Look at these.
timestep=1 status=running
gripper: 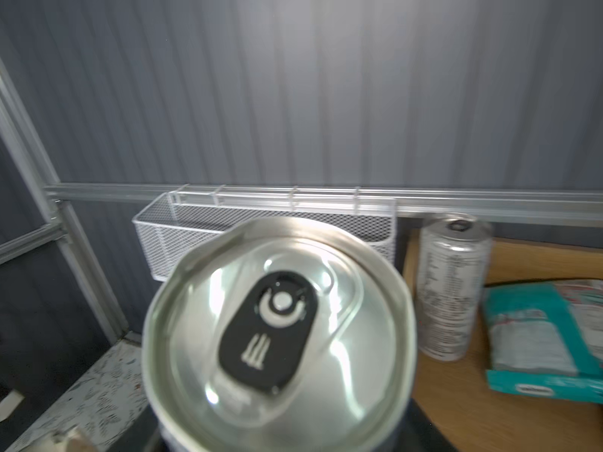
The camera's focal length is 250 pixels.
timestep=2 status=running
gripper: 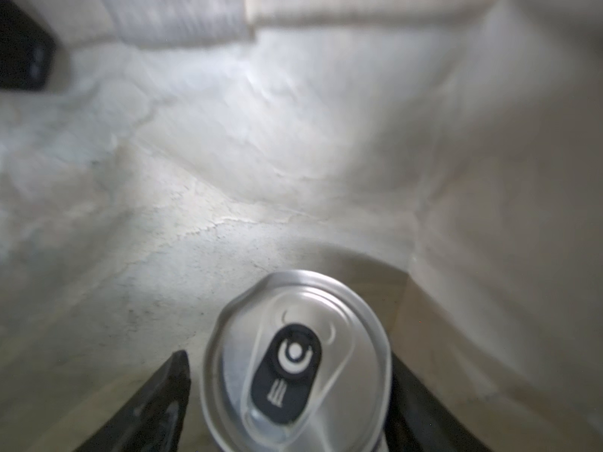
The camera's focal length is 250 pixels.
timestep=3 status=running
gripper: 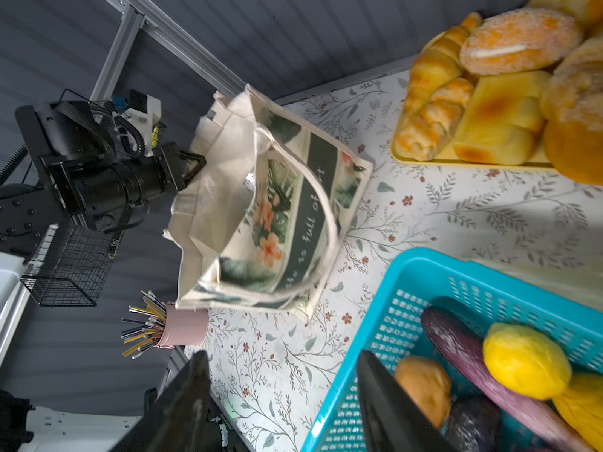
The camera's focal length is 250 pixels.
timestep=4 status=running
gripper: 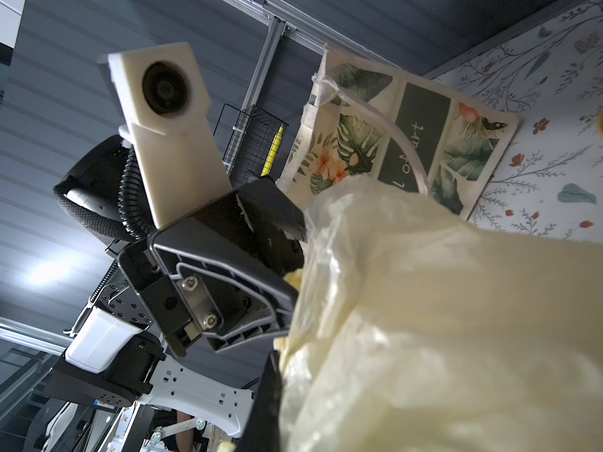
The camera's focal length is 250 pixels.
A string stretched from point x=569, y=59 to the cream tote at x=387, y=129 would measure 222 mm.
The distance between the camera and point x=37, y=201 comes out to 630 mm.
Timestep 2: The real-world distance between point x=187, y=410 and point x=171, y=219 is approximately 96 mm.
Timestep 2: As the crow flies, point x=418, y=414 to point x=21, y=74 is 122 mm.
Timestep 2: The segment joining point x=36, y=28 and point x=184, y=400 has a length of 111 mm.
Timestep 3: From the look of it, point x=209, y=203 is 424 mm from the camera.
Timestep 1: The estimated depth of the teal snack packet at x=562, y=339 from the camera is 263 mm.
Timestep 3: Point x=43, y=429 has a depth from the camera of 303 mm.
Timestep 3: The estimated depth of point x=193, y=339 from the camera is 633 mm.
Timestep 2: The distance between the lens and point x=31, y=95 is 65 mm.
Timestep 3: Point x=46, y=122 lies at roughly 253 mm from the camera.
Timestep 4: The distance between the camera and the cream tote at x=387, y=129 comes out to 292 mm.
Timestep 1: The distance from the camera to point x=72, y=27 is 411 mm.
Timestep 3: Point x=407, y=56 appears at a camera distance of 499 mm.
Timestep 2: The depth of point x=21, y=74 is 56 mm.
